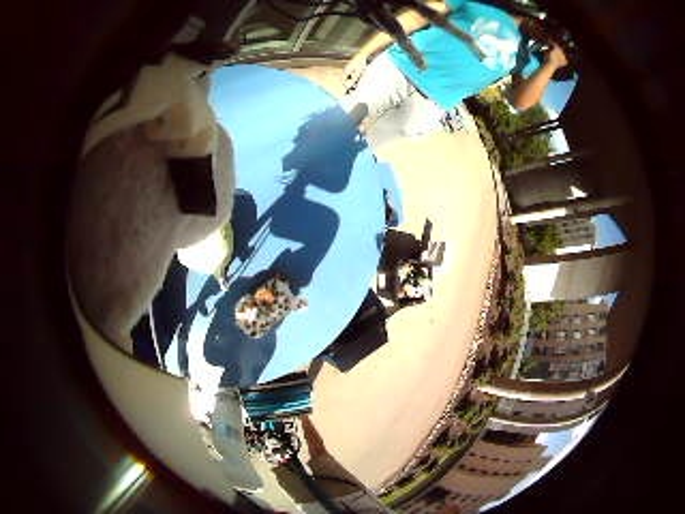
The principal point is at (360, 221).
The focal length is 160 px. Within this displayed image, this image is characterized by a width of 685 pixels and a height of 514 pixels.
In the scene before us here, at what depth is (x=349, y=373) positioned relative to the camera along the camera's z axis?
1310 millimetres

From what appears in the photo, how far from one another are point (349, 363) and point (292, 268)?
701 mm

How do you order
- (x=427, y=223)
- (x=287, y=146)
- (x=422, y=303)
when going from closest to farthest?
(x=287, y=146), (x=422, y=303), (x=427, y=223)

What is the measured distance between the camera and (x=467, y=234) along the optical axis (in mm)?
3141

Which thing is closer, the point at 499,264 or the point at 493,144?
the point at 499,264

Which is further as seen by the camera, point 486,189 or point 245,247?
point 486,189

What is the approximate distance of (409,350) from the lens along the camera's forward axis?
180.2 centimetres

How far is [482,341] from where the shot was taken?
130.46 inches

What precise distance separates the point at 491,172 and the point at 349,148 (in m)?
8.499

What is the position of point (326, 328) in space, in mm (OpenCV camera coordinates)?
(-91, 263, 432)

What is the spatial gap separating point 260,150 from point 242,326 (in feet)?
1.442

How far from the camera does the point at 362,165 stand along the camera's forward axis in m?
0.574

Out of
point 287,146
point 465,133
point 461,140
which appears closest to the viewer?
point 287,146

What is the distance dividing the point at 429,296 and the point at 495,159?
332.73 inches

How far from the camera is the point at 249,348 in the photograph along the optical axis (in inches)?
12.06

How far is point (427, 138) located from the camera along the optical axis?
8.705ft

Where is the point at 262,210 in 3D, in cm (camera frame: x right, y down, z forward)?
(-24.2, -7.0, 37.1)

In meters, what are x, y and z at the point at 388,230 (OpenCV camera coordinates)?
(0.314, -0.081, 1.631)

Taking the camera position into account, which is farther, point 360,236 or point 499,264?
point 499,264

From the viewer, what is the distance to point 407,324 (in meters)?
1.811

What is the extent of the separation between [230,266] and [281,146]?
0.356 meters

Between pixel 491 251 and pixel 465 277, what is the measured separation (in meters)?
2.692

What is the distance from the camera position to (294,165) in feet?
1.405
